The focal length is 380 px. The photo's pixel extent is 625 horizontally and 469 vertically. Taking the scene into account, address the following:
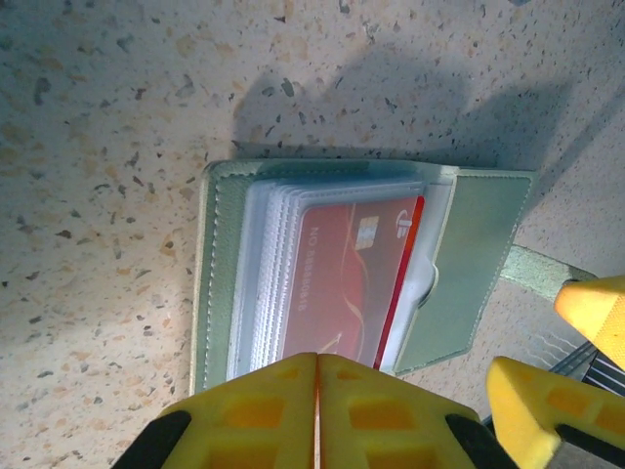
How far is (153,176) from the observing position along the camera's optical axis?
0.09 metres

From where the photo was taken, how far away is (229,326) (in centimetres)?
12.0

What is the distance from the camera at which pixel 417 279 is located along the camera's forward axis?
0.531ft

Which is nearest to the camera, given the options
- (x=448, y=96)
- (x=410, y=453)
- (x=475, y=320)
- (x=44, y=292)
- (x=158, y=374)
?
(x=410, y=453)

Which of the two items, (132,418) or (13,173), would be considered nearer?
(13,173)

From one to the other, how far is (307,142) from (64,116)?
0.196 feet

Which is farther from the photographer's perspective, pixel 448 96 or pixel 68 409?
pixel 448 96

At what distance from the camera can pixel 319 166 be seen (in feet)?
0.38

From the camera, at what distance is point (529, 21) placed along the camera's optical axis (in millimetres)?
151

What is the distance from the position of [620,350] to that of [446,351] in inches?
2.89

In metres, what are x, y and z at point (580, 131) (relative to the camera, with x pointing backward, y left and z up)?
(-0.225, -0.161, 0.061)

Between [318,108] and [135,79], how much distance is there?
0.161 ft

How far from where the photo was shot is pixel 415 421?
0.203 feet

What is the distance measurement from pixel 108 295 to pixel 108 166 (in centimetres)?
3.2

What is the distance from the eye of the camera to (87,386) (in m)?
0.10

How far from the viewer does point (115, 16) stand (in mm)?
72

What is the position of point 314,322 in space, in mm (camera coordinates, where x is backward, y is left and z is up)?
(-121, -1, -28)

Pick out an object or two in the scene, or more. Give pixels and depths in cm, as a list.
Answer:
- red credit card [342,283]: 12.2 cm
